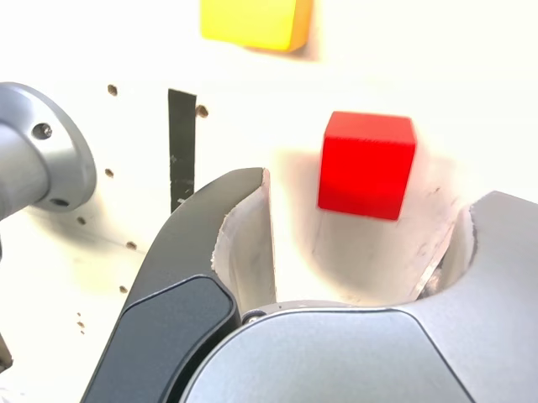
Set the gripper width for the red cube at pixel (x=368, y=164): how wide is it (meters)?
0.039m
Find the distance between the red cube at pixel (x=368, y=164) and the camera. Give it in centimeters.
14.8cm
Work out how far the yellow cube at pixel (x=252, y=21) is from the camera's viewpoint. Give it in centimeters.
13.1cm
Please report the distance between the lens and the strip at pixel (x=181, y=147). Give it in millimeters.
220mm
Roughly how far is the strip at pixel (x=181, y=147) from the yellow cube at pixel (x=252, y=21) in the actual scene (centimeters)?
10.9cm
